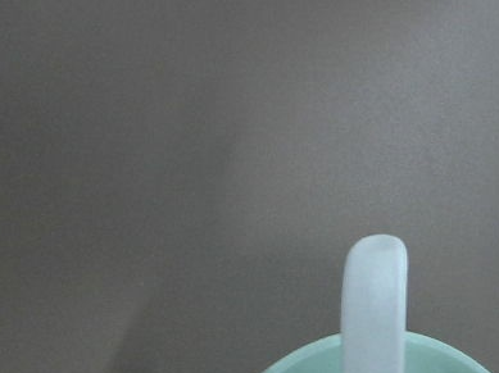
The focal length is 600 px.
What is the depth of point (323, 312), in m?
0.25
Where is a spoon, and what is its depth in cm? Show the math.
Location: (377, 327)
Edge pixels: (340, 331), (405, 333)
Size in pixels = sqrt((405 - 340)**2 + (333 - 331)**2) = 65 px
Real size ~ 1.8 cm
Depth = focal length * real size / size in pixels = 600 * 1.8 / 65 = 16.6 cm
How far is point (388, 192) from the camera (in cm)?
27.9
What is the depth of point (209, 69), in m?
0.27
